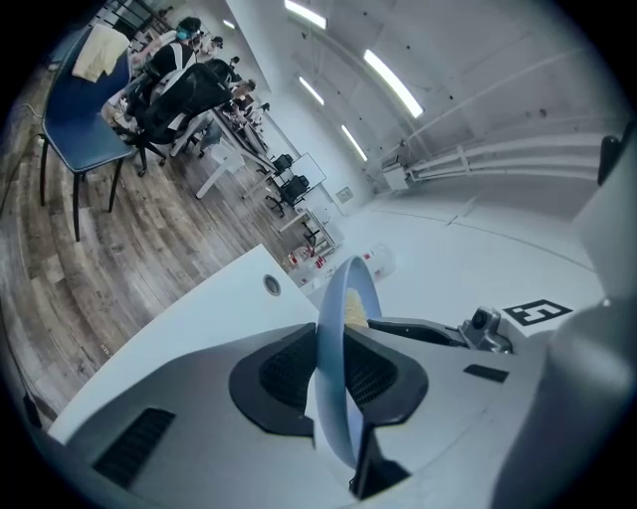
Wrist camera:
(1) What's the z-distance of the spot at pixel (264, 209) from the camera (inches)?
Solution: 117.2 in
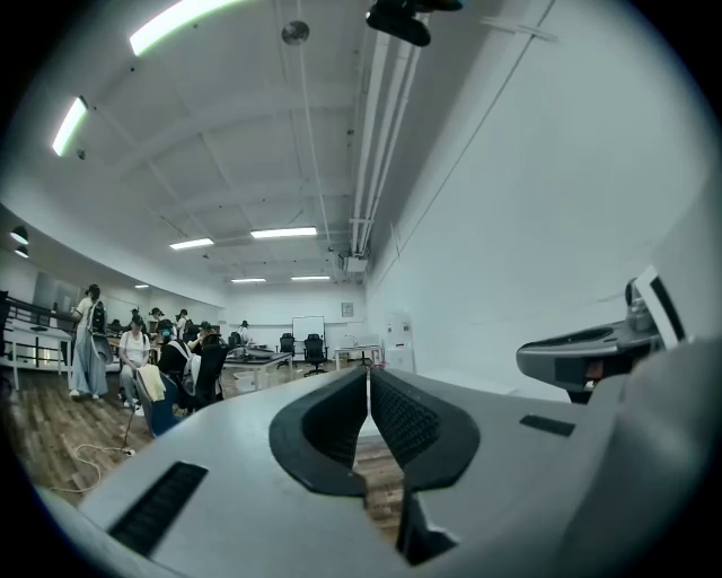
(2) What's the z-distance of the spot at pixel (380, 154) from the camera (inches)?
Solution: 57.7 in
